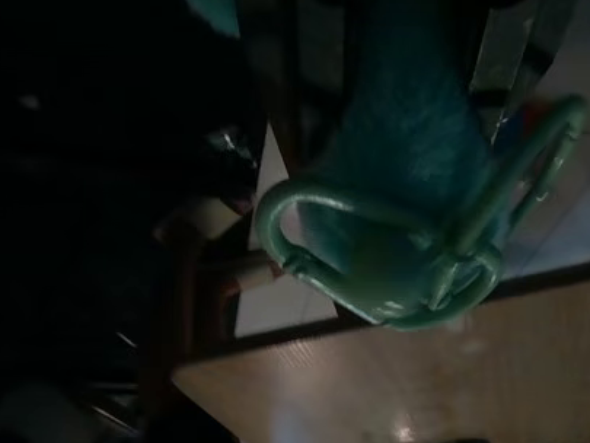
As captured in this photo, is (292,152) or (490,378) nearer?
(292,152)

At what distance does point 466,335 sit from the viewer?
45.7cm

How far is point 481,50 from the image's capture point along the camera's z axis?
6.1 cm

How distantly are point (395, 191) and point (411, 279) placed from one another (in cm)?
1.1

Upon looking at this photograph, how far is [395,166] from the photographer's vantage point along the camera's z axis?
6.2 cm

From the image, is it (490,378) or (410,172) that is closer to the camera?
(410,172)

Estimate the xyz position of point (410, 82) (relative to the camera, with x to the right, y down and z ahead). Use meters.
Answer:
(0.012, -0.015, 0.062)

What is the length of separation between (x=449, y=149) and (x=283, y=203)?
0.020 meters

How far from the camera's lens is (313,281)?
0.237 ft

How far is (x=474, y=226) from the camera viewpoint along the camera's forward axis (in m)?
0.061

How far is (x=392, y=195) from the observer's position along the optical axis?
6.2cm

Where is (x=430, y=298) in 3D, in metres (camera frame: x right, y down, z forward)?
(0.016, 0.009, 0.069)

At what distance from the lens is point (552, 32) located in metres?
0.060

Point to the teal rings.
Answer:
[415,242]

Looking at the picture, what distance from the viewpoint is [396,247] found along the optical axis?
64mm

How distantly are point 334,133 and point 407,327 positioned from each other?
0.027 metres
